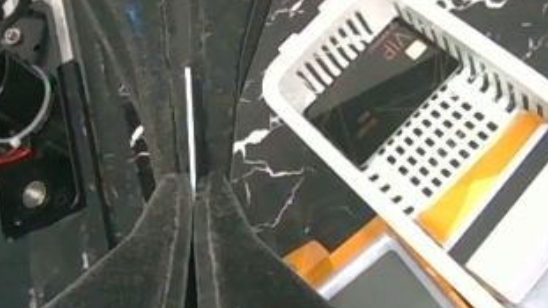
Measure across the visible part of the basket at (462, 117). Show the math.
Actual span ≈ 10.9 cm
Edges: (375, 210), (518, 60)
Apparent span = sqrt((518 - 375)^2 + (210 - 60)^2) = 207 px
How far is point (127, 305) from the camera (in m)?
0.08
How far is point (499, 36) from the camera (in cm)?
45.2
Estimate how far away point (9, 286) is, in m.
0.54
